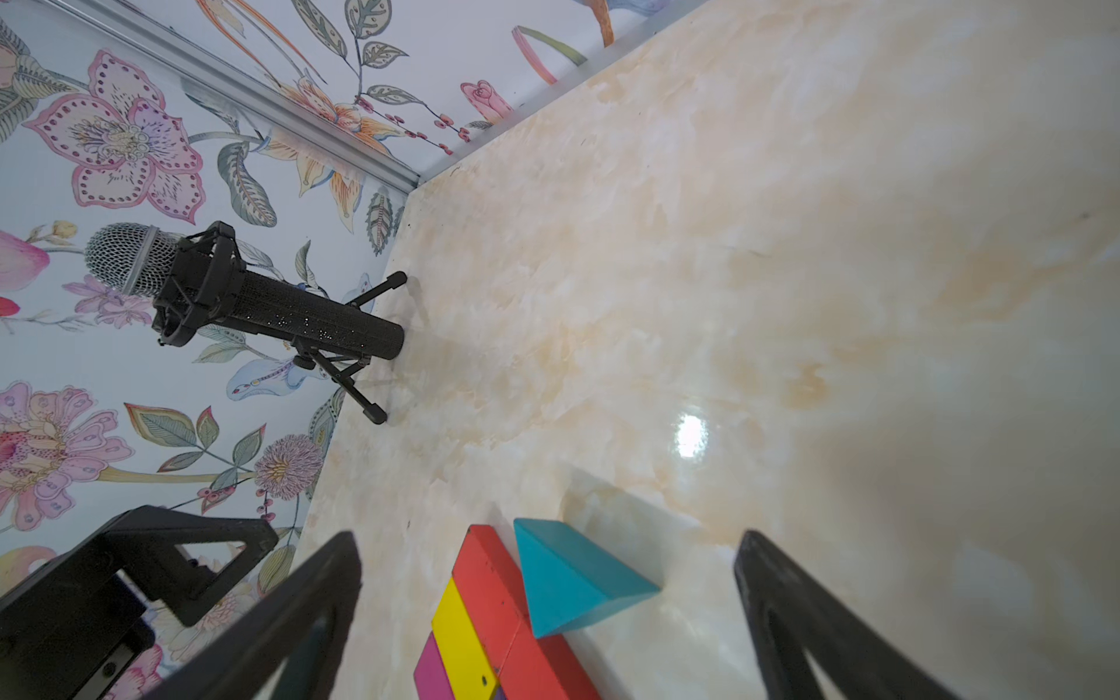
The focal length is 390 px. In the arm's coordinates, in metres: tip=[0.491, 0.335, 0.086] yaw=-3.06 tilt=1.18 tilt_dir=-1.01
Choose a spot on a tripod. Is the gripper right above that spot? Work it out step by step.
Tripod: at (244, 298)
Going straight down, the gripper lands at: (699, 562)
Gap right in the image ≈ -0.284 m
Gap up in the image ≈ 0.173 m
Image right, in the arm's axes = (cos(yaw), sin(yaw)) = (cos(-3.06), sin(-3.06)) = (-0.997, -0.082)
Image up, in the arm's axes = (-sin(yaw), cos(yaw)) = (0.082, -0.997)
Move = gap right × image right + gap up × image up = -0.284 × (-0.997, -0.082) + 0.173 × (0.082, -0.997) = (0.297, -0.149) m
Goal = tip + move = (0.491, 0.335) + (0.297, -0.149) = (0.788, 0.186) m
Distance to move = √(0.297² + (-0.149)²) = 0.332 m
Lined up (within 0.02 m)? 0.332 ≥ 0.02, so no
